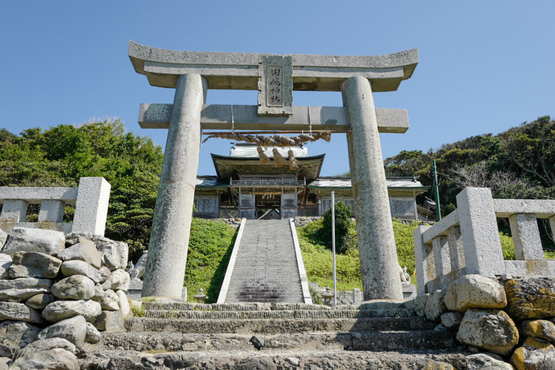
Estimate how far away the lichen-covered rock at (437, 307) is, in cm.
428.9
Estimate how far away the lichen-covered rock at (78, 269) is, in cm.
346.9
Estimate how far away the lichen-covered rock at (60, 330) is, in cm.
317.2
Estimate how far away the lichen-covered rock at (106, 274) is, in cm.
396.1
